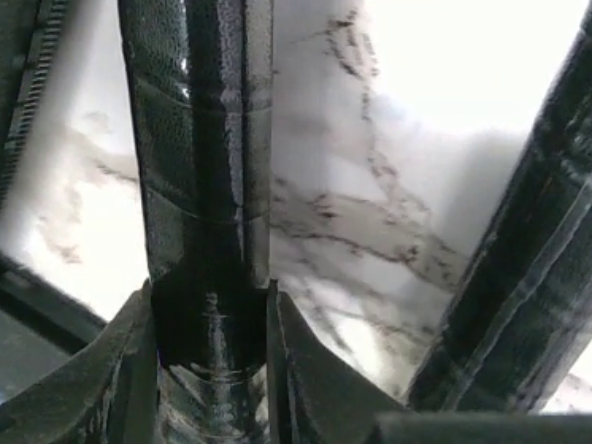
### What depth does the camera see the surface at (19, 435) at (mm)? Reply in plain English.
About 66 millimeters from the camera.

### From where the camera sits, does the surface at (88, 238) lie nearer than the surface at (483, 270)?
no

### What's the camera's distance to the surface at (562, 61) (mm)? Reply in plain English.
It's about 110 millimeters away.

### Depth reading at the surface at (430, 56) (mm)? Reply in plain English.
Its depth is about 118 millimeters.

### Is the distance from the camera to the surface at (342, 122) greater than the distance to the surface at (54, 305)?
no

